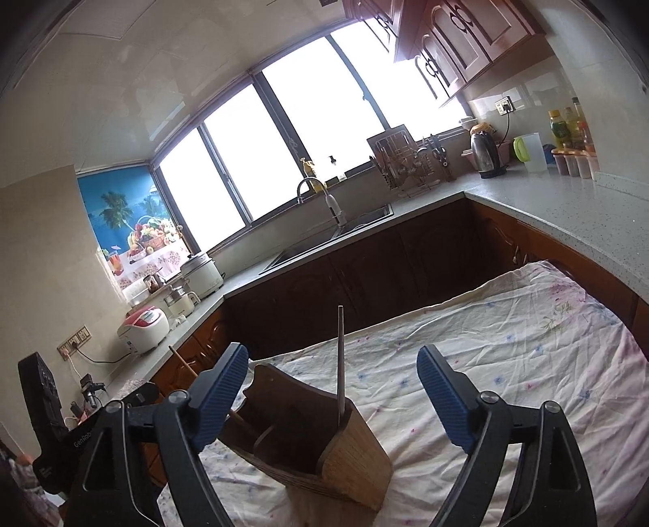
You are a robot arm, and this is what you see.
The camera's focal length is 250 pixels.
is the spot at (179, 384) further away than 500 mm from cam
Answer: Yes
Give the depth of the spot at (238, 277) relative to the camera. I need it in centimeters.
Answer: ~174.1 cm
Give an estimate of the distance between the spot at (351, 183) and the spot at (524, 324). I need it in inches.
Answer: ~57.6 in
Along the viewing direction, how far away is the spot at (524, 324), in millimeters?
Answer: ~292 mm
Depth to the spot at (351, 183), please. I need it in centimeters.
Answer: ~157.0 cm
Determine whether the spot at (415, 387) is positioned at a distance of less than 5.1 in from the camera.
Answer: No
